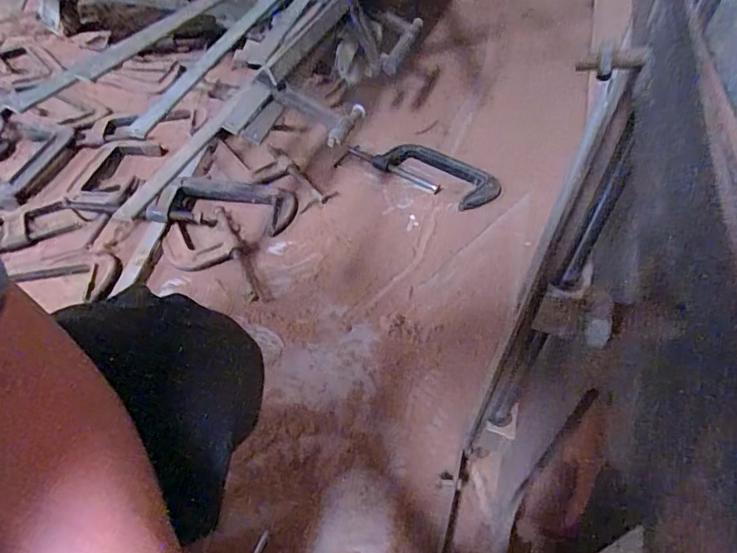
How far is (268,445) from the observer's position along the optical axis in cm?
65.3

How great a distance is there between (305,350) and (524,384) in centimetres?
32.7

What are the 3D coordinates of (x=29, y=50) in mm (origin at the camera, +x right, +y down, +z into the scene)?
(-831, -555, 1294)

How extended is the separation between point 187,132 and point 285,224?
0.361 meters

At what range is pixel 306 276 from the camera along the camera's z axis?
83.9 cm

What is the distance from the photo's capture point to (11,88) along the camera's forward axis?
1206 millimetres

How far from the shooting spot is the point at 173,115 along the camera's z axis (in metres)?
1.139

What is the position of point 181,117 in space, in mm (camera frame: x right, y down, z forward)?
(-397, -337, 1119)

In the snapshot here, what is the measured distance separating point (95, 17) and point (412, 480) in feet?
4.844

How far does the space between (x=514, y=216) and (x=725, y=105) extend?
480 millimetres

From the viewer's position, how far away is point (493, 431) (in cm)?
55.5

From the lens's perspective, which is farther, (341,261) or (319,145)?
(319,145)

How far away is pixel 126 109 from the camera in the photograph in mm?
1169

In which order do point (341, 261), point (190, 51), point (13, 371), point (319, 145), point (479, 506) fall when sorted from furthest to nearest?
point (190, 51), point (319, 145), point (341, 261), point (479, 506), point (13, 371)

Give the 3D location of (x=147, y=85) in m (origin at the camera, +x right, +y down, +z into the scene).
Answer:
(-0.510, -0.439, 1.217)

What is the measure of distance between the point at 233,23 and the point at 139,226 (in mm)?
476

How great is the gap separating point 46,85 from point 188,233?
0.681m

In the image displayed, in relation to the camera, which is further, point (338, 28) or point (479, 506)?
point (338, 28)

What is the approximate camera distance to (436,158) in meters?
1.032

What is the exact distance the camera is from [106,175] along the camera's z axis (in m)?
0.983

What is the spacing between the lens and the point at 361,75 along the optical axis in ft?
3.784

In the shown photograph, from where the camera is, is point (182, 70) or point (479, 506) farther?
point (182, 70)

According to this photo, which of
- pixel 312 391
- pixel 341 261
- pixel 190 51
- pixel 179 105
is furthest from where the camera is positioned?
pixel 190 51
